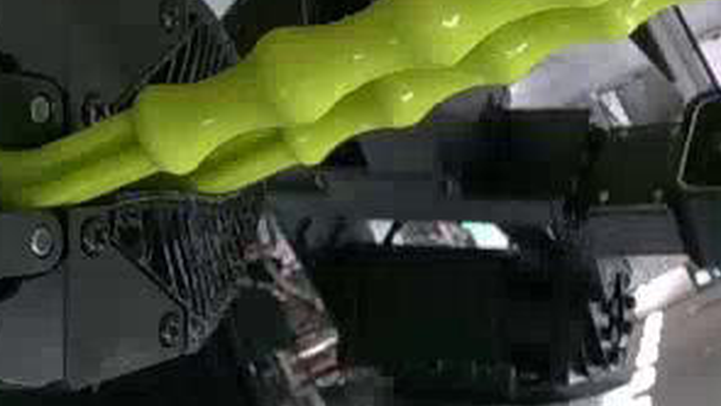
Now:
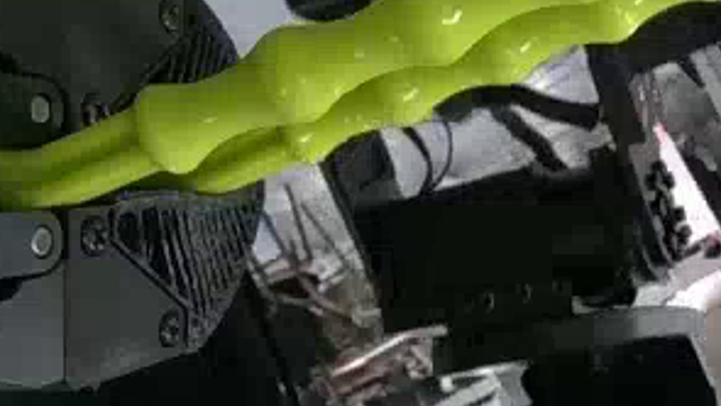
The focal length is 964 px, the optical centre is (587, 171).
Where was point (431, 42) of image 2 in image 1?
moved
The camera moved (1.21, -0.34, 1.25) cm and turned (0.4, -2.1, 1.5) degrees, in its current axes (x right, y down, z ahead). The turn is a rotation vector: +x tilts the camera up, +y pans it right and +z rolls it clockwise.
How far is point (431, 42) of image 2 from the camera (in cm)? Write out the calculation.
Same point in image 1: it moved, so can't triangulate
Depth by eye ≈ 13.0 cm
